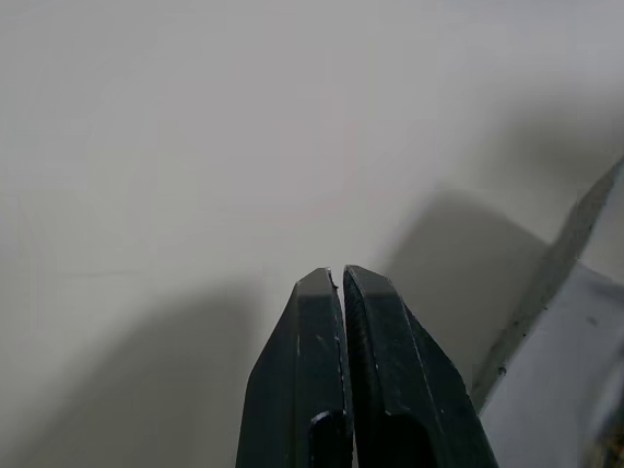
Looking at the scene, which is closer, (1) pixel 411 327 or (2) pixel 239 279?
(1) pixel 411 327

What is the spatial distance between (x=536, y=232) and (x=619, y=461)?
0.073 m

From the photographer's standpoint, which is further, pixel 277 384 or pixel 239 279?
pixel 239 279

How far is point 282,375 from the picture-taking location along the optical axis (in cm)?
6.6

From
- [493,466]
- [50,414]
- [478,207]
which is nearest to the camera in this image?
[493,466]

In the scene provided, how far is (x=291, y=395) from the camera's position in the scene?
0.062 meters

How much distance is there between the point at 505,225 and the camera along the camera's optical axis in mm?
153

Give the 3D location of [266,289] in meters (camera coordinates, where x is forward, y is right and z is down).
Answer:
(0.120, -0.013, 0.016)

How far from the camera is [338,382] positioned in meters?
0.062

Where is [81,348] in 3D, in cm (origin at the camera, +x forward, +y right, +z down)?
(10.4, -5.7, 2.8)

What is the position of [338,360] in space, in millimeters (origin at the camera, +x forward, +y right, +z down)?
(66, 4, 19)

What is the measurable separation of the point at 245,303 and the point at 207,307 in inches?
0.40

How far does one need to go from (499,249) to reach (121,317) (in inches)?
4.72

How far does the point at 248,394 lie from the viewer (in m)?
0.065

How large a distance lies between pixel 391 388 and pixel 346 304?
0.088 ft

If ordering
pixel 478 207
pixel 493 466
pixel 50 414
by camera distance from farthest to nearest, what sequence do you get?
1. pixel 478 207
2. pixel 50 414
3. pixel 493 466

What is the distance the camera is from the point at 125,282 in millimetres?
114

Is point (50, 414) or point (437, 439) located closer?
point (437, 439)

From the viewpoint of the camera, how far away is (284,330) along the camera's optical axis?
7.4 centimetres

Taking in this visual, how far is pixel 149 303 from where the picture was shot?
0.112 m

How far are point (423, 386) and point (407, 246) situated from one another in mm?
81

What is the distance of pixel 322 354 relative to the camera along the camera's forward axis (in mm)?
66
